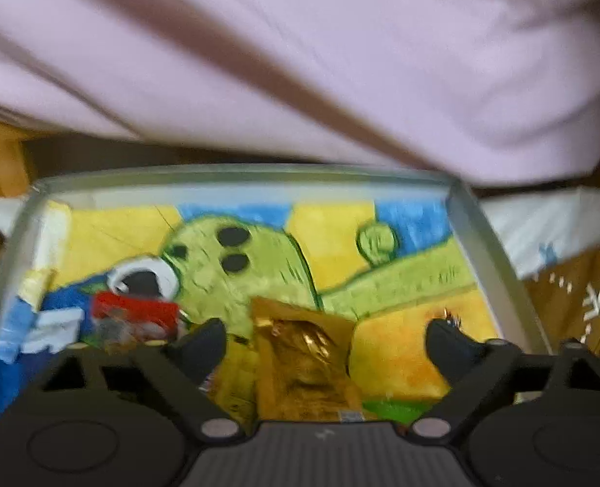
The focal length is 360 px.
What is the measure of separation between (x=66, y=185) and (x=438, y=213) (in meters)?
0.30

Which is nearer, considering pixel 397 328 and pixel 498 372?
pixel 498 372

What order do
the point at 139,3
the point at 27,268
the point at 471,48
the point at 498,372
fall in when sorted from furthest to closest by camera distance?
the point at 471,48 → the point at 27,268 → the point at 139,3 → the point at 498,372

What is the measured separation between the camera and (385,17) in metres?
0.23

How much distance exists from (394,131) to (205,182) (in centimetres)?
14.3

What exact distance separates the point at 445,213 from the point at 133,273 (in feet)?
0.82

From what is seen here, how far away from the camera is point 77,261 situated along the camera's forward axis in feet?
0.74

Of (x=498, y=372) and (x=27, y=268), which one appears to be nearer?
(x=498, y=372)

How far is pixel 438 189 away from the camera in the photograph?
0.28 m

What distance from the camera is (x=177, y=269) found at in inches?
9.19

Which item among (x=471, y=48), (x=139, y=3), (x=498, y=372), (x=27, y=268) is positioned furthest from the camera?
(x=471, y=48)

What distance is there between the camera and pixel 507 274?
0.23 meters

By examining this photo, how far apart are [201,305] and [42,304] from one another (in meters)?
0.12

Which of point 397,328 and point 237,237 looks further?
point 237,237

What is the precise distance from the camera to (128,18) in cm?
17.6

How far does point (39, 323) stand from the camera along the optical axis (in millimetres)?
186

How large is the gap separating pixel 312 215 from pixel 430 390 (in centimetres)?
15.3

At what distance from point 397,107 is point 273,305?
16.2cm

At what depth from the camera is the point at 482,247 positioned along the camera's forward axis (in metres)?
0.25

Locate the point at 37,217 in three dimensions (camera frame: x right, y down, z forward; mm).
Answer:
(-201, -18, 221)

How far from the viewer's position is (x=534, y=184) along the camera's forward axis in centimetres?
30.5

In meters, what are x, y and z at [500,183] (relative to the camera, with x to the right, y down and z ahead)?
(0.184, -0.055, 0.291)

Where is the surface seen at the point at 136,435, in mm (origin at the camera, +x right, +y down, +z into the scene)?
(-31, 35, 55)
